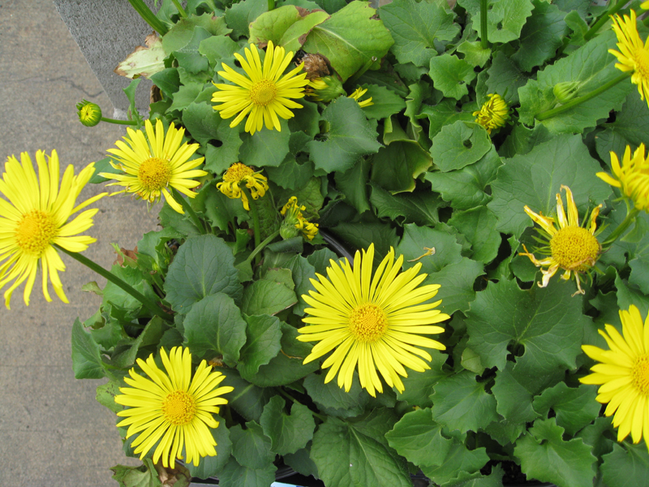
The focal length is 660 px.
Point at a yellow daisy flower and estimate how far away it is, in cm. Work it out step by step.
Location: (371, 321)
Edge pixels: (298, 338), (447, 315)
Size in the image = √((447 − 298)² + (338 − 315)²) = 151 px
Actual size ≈ 5.0 cm
Distance from the camera = focal length × actual size ÷ size in the image = 660 × 5.0 ÷ 151 = 21.9 cm
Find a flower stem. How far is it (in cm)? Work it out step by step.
Location: (118, 283)
Edge pixels: (54, 243), (173, 320)
Size in the image = √((173 − 54)² + (320 − 243)²) = 142 px
Actual size ≈ 4.6 cm
Distance from the camera = focal length × actual size ÷ size in the image = 660 × 4.6 ÷ 142 = 21.4 cm
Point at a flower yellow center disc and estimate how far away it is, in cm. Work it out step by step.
Location: (574, 248)
Edge pixels: (550, 240), (599, 254)
Size in the image = √((599 − 550)² + (254 − 240)²) = 51 px
Actual size ≈ 1.5 cm
Distance from the camera = focal length × actual size ÷ size in the image = 660 × 1.5 ÷ 51 = 19.4 cm
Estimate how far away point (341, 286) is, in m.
0.218
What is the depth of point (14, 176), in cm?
19.9
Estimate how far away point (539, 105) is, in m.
0.242
